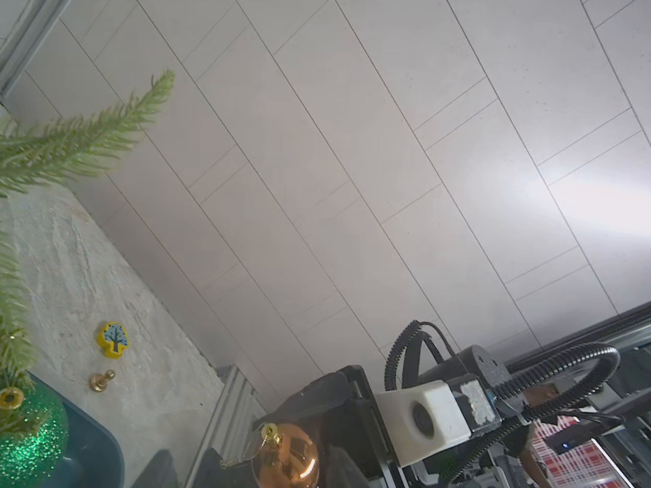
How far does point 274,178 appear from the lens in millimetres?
641

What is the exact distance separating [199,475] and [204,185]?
47.2cm

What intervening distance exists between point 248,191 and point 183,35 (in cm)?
26.7

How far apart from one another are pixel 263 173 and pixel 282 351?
1.187 ft

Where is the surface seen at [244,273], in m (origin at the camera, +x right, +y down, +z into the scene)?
(-0.170, 0.059, 0.697)

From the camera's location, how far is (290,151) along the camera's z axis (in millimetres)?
628

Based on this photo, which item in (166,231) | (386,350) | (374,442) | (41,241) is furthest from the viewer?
(386,350)

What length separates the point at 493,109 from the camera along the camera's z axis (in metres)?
0.622

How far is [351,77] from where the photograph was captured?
1.961 ft

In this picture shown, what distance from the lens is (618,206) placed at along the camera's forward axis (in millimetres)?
676

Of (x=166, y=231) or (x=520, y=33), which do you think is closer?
(x=520, y=33)

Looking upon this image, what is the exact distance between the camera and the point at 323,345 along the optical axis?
2.455ft

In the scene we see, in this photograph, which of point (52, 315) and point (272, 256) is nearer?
point (52, 315)

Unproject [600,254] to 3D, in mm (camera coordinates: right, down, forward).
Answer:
(452, 20, 700)

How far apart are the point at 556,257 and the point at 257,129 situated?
1.846 feet

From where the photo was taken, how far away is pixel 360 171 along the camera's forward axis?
0.644 metres

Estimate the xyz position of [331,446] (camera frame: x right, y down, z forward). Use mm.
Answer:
(3, 147, 269)

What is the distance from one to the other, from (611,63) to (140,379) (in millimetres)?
837

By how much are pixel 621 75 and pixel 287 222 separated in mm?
529

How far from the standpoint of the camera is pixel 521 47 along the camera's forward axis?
1.961ft

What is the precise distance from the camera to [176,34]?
1.846ft

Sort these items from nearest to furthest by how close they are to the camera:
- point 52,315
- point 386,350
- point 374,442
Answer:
1. point 374,442
2. point 52,315
3. point 386,350

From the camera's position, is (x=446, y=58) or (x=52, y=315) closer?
(x=52, y=315)
